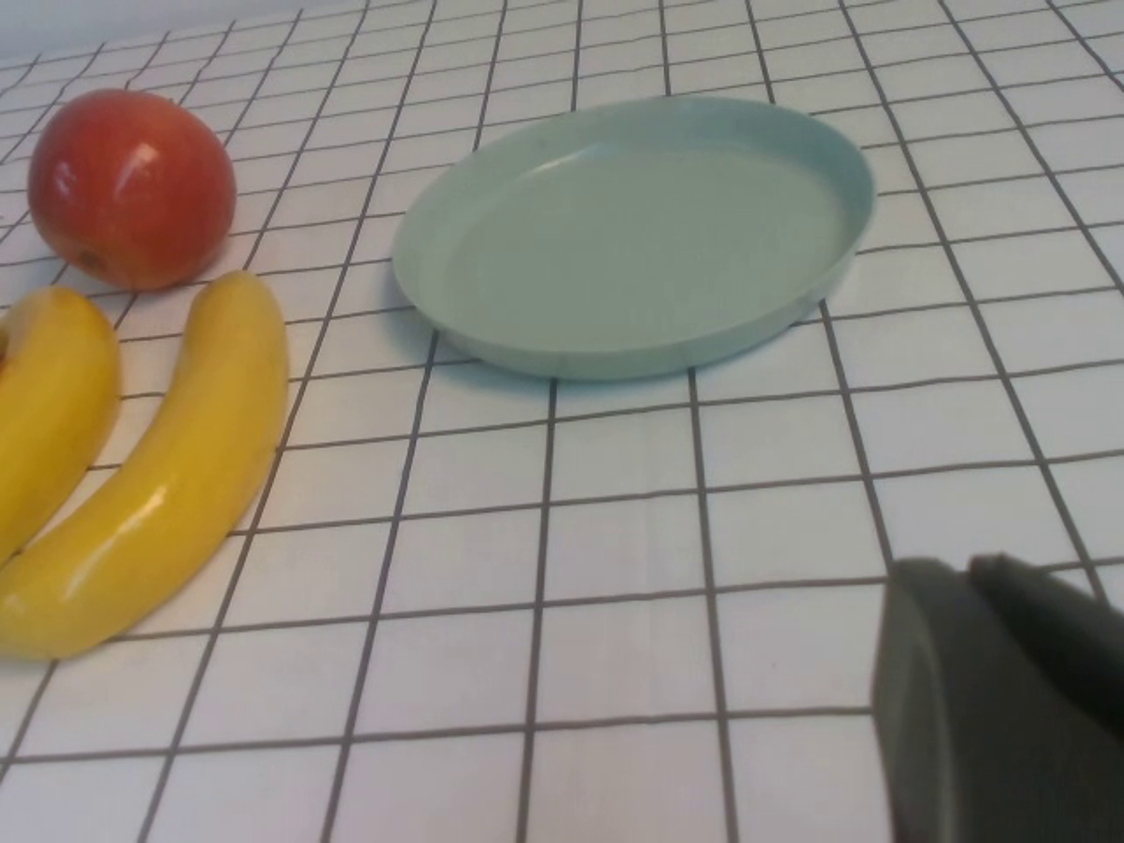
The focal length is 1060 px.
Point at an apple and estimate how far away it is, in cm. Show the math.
Pixel: (130, 176)
Edge pixels: (89, 273), (174, 103)
Apparent span = sqrt((174 - 89)^2 + (273 - 103)^2) = 190 px
Actual span ≈ 9.0 cm
Depth = focal length * actual span / apparent span = 1060 * 9.0 / 190 = 50.2 cm
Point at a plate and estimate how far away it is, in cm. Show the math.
Pixel: (650, 236)
Edge pixels: (398, 275), (874, 202)
Apparent span = sqrt((874 - 398)^2 + (275 - 202)^2) = 482 px
Actual span ≈ 20.6 cm
Depth = focal length * actual span / apparent span = 1060 * 20.6 / 482 = 45.3 cm
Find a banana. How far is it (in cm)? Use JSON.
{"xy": [134, 543], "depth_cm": 33.8}
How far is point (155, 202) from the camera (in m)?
0.491
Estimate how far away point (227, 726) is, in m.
0.316
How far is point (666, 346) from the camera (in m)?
0.392
